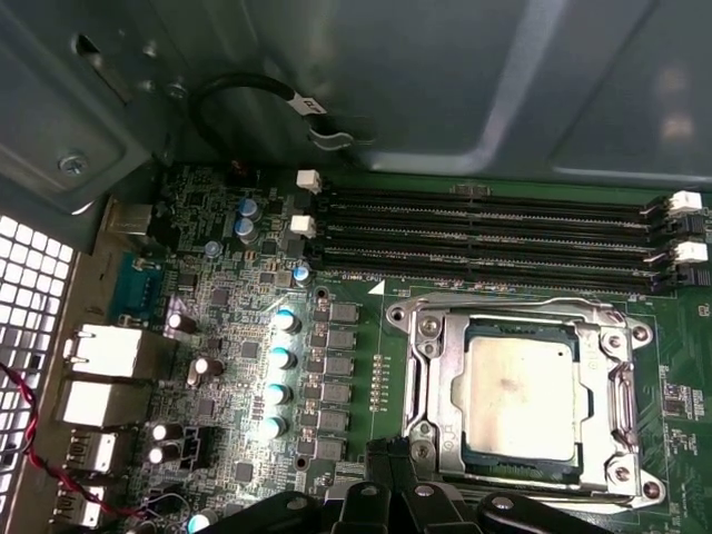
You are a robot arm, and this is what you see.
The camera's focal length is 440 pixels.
- Next, the distance between the cpu at (x=520, y=385) and the surface at (x=437, y=355). Report lengths in centimetres.
= 3.1
- Kindly provide the distance between the board at (x=356, y=334) and the surface at (x=397, y=107). Report lengths in centimetres.
= 8.8
- Based on this photo, what's the distance between the surface at (x=612, y=475) and the cover at (x=606, y=427), in centimetres?
= 1.6
- Depth reading at the cpu at (x=520, y=385), in centimetres?
= 16.1
- In this picture, how far from the camera is the cover at (x=606, y=427), in centimetres?
= 15.7
- Estimate the distance between the camera and the board at (x=356, y=334). Report lengths in centimetres.
= 17.7
